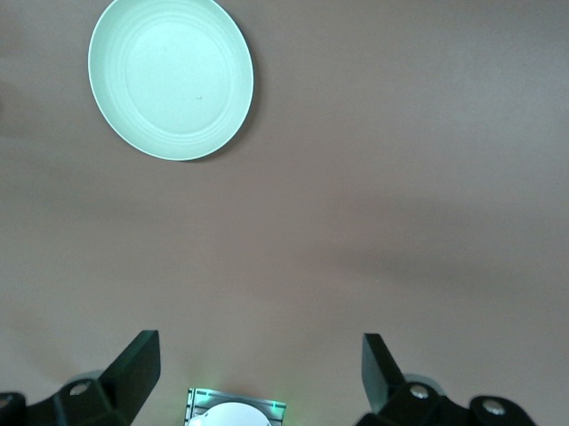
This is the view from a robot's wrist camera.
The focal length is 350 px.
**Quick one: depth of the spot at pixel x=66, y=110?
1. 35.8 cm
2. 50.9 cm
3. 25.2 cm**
2

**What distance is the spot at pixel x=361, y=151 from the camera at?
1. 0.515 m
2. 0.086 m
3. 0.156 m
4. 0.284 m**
1

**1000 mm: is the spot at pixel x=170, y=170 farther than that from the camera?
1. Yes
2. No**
2

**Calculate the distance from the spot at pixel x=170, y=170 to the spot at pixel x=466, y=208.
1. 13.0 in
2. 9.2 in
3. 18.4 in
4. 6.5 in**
3

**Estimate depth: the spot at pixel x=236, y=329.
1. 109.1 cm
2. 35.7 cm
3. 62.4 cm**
3

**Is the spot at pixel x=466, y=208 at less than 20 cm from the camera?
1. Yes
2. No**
2

